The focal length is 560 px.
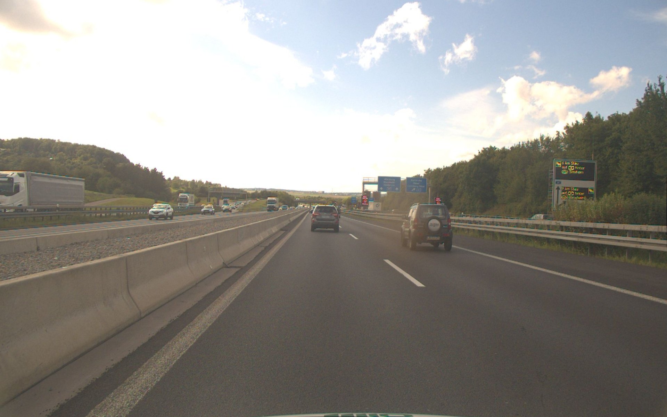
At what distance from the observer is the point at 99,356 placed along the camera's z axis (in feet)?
19.4

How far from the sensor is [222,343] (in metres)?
6.43

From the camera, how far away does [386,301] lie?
9.37 metres

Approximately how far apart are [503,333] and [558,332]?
77 centimetres

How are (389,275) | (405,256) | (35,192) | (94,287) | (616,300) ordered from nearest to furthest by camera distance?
1. (94,287)
2. (616,300)
3. (389,275)
4. (405,256)
5. (35,192)

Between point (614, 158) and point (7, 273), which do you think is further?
point (614, 158)

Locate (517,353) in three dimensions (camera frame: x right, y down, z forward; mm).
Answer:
(1931, 1526, 6059)

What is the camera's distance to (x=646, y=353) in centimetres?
612

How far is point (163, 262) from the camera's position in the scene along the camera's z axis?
9.41 metres

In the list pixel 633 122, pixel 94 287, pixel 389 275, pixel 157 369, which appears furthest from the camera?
pixel 633 122

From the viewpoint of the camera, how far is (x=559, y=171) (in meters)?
61.9

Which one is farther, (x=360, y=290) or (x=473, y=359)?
(x=360, y=290)

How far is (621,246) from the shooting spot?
1971cm

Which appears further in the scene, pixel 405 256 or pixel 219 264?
pixel 405 256

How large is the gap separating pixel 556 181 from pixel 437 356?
62.7 meters

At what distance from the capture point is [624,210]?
20431mm

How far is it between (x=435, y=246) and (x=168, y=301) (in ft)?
41.8

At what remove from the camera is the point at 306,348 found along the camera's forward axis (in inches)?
249

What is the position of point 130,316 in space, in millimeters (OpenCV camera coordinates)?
(-2721, 1378, 7310)

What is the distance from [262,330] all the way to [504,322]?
334cm

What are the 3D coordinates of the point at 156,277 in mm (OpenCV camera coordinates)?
(-2919, 1100, 8995)

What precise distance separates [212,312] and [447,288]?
5.03 metres

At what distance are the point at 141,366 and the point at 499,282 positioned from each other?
8525 millimetres
